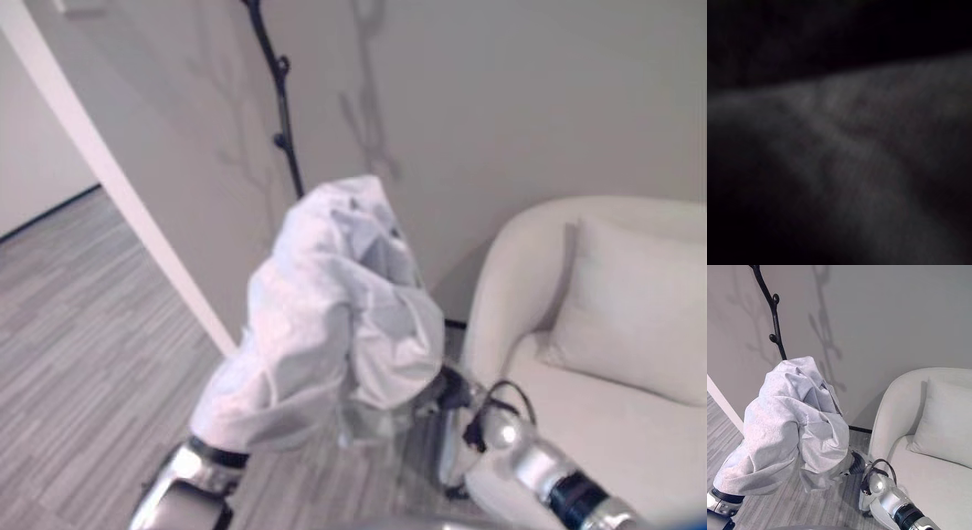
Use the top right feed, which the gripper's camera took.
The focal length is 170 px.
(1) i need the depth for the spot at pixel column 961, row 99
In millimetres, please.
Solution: Its depth is about 60 millimetres.
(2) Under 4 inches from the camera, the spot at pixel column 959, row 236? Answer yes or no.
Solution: Yes
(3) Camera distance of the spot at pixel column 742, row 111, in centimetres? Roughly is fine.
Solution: It's roughly 6 centimetres from the lens.
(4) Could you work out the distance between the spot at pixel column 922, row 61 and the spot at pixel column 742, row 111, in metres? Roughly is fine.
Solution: The distance is about 0.07 metres.
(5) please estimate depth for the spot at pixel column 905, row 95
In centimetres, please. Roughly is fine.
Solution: Somewhere near 7 centimetres.
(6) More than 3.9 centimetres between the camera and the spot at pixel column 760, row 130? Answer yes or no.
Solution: Yes
